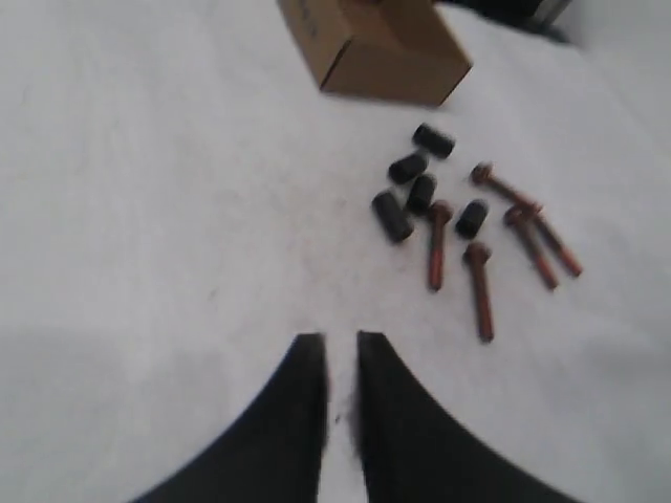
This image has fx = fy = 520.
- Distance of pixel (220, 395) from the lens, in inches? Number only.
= 7.5
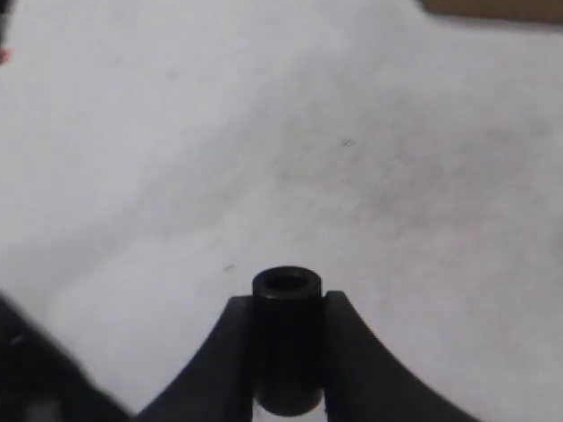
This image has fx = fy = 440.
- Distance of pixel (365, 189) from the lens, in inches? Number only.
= 13.9
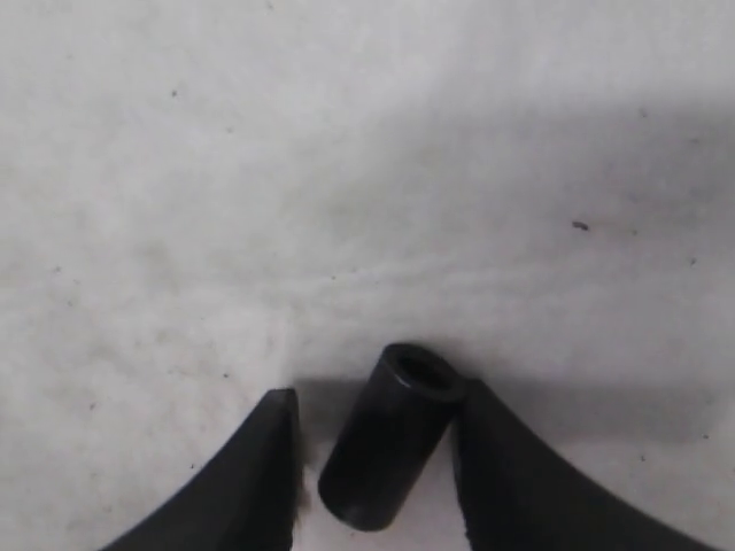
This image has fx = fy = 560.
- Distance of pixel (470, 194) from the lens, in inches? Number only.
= 4.4
